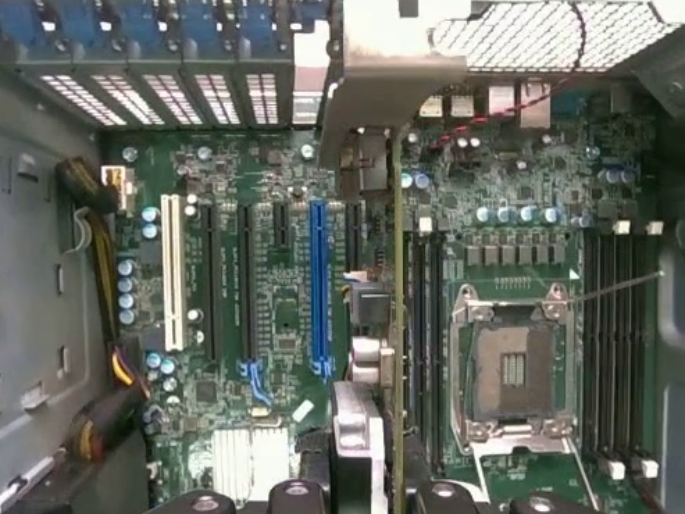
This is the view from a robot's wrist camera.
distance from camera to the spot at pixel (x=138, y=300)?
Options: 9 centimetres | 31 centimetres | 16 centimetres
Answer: 31 centimetres
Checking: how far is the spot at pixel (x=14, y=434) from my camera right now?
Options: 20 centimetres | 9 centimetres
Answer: 20 centimetres
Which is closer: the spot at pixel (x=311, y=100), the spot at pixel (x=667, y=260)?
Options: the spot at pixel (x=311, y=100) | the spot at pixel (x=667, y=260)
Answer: the spot at pixel (x=311, y=100)
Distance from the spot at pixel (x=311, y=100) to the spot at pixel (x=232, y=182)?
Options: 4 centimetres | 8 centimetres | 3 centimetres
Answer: 8 centimetres
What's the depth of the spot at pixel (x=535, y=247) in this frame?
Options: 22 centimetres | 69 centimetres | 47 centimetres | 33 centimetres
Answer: 33 centimetres
